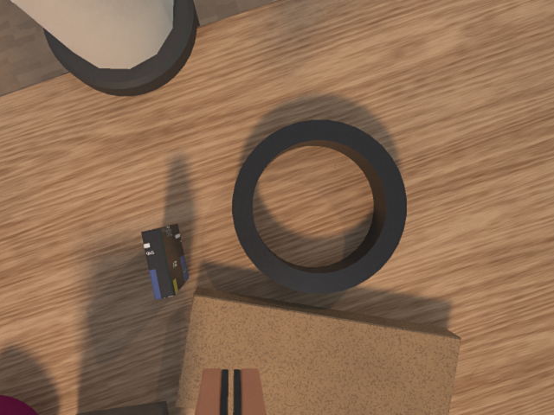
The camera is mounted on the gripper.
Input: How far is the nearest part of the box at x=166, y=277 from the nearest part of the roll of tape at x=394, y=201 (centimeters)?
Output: 3.5 cm
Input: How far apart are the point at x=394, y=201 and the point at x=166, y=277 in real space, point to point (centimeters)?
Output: 13.3 cm
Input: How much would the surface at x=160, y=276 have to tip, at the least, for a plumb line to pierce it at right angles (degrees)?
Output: 0°
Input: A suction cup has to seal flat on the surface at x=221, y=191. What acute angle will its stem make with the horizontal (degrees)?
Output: 90°
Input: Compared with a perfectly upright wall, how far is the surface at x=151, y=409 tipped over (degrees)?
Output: 0°
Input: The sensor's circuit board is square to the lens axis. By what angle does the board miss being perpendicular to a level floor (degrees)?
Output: 86°
